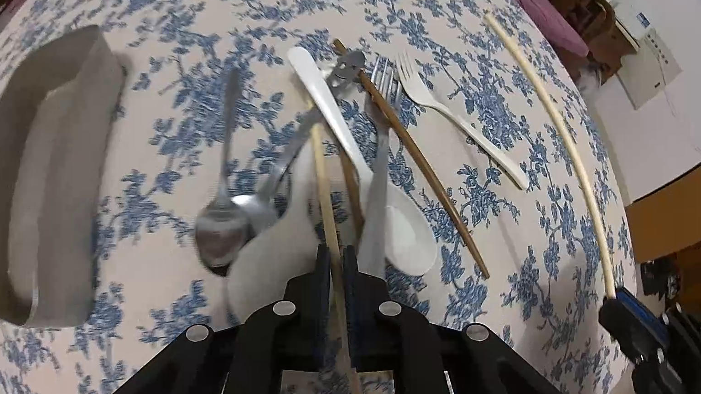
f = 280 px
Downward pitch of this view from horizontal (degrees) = 67
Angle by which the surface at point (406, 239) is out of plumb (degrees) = 89
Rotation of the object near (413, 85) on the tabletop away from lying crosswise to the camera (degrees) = 48
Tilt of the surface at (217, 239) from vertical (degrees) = 89
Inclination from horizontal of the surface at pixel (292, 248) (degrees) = 6
